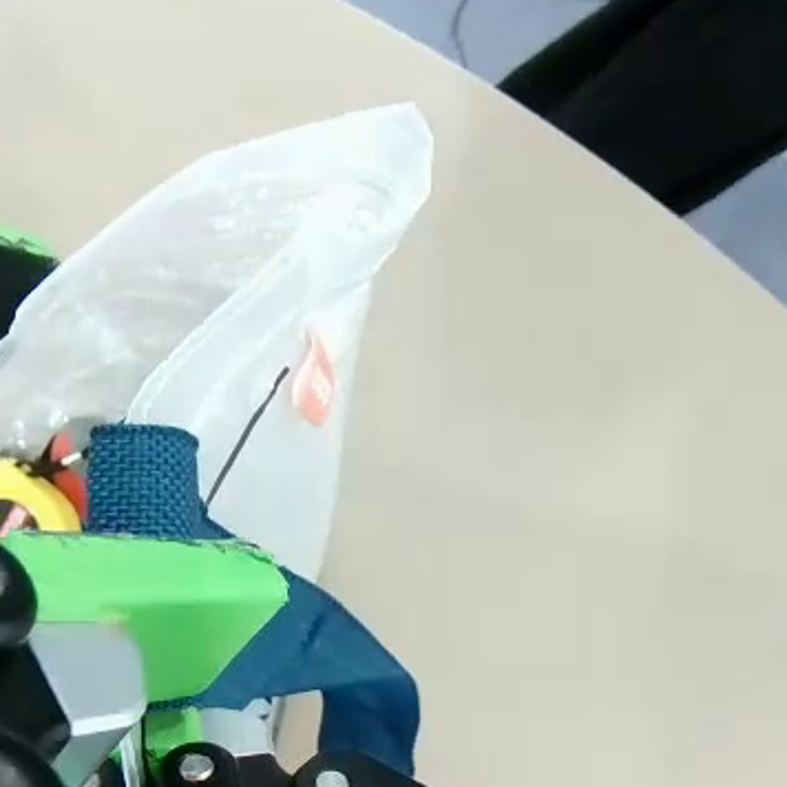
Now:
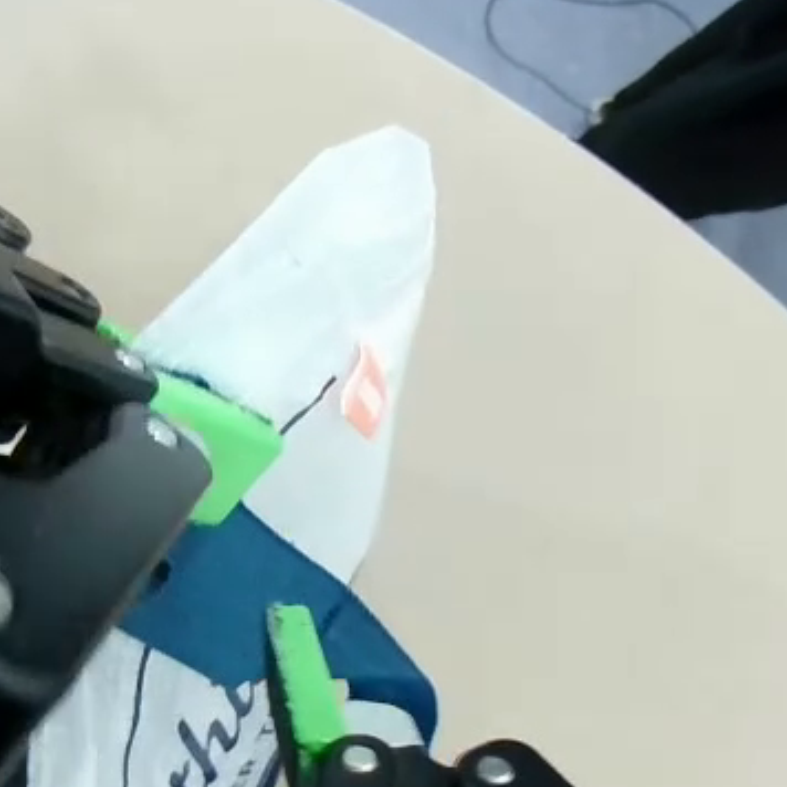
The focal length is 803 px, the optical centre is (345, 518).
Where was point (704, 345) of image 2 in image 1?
[693, 338]
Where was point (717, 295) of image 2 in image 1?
[706, 286]
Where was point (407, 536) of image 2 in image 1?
[390, 534]
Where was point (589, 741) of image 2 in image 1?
[577, 742]
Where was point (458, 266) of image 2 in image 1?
[441, 258]
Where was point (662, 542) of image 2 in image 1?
[650, 539]
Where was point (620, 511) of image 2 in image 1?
[607, 508]
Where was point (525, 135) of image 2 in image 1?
[509, 125]
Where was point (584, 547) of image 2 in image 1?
[571, 544]
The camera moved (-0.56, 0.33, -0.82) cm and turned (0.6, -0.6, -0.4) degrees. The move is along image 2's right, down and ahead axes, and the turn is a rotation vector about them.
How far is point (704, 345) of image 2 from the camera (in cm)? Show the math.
Same point in image 1: (693, 338)
Lens distortion: too large to triangulate
Depth by eye: about 42.2 cm
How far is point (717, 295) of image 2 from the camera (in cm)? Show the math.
Same point in image 1: (706, 286)
Lens distortion: too large to triangulate
Depth by eye: about 42.0 cm
